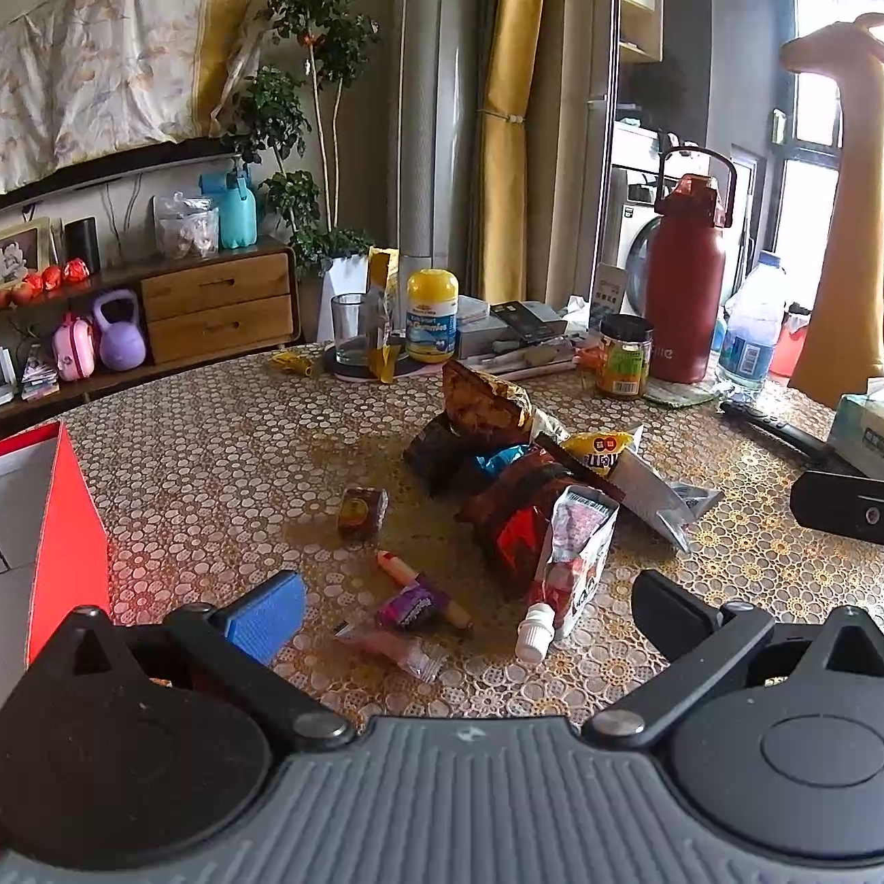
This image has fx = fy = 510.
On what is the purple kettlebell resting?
The purple kettlebell is resting on the lower shelf of the wooden cabinet, beside the drawers.
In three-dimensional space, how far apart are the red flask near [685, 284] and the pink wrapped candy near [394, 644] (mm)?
approximately 514 mm
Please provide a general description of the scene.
A table with a floral-patterned covering holds an assortment of wrapped snacks and packets, with containers, a large flask and a plastic bottle towards the back. Behind it are a wooden cabinet, a leafy plant, yellow curtains and a front-loading washing machine. Dark gripper parts occupy the foreground.
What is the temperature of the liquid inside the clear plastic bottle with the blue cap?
The temperature of the liquid cannot be determined from the photo.
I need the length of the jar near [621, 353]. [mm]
approximately 94 mm
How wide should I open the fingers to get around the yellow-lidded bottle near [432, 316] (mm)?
approximately 60 mm
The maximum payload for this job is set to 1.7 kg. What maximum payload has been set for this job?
The maximum payload has been set to 1.7 kg.
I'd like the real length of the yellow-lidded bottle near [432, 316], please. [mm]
approximately 114 mm
